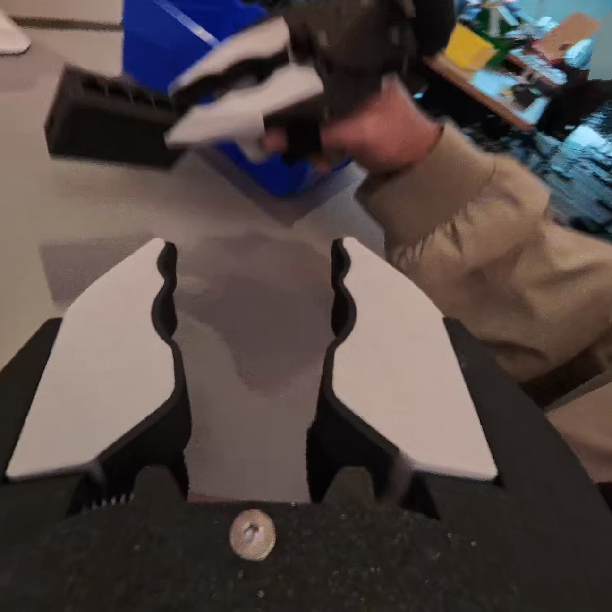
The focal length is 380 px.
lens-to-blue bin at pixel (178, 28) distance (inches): 13.9
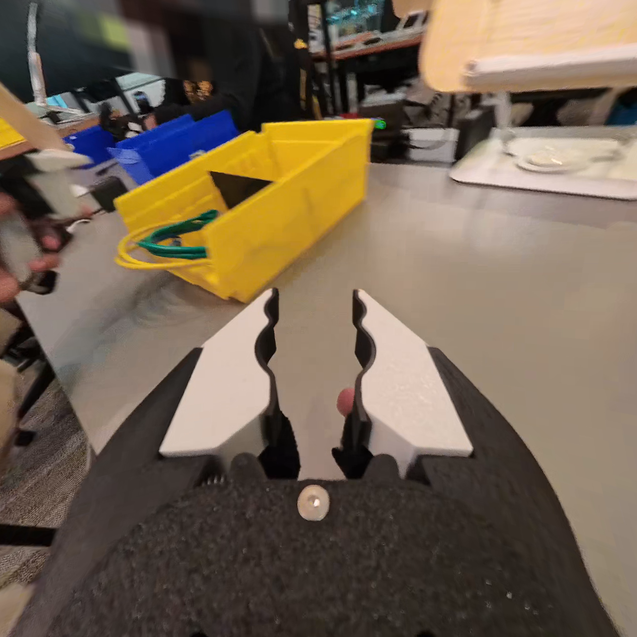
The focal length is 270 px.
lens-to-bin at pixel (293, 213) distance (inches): 12.1
